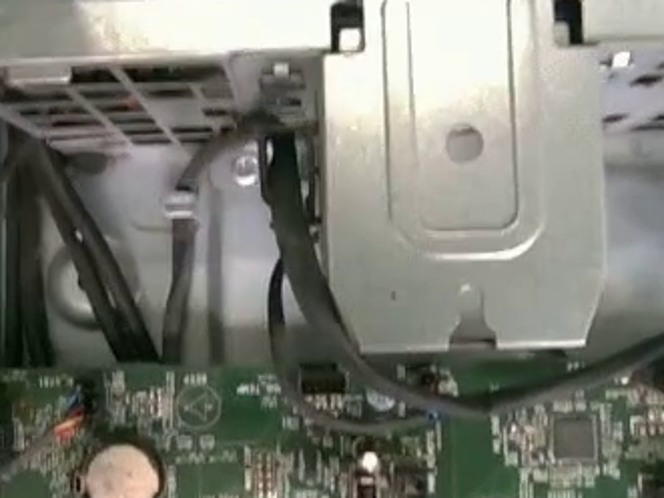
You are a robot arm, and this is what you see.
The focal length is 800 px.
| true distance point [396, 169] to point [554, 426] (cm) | 11.3 |
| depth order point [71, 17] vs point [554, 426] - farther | point [554, 426] |
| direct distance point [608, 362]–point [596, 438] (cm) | 2.3 |
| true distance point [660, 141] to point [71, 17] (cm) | 17.5 |
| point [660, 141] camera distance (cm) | 24.0 |
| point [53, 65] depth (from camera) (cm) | 14.3 |
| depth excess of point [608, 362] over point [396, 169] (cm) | 7.4 |
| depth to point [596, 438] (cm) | 22.1 |
